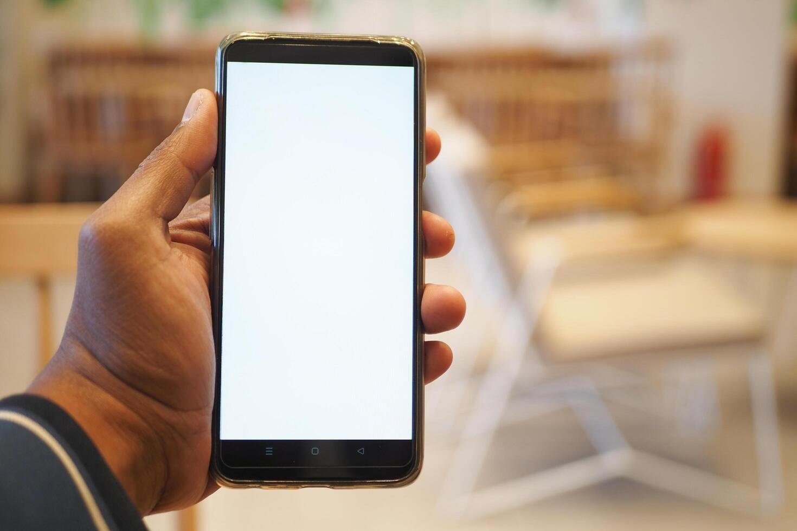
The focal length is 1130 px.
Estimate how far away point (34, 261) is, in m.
0.486
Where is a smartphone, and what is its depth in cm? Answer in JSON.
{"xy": [319, 262], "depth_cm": 41.0}
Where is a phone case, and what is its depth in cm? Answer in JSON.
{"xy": [421, 267], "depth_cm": 41.8}
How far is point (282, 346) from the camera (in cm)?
40.8
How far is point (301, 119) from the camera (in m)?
0.414
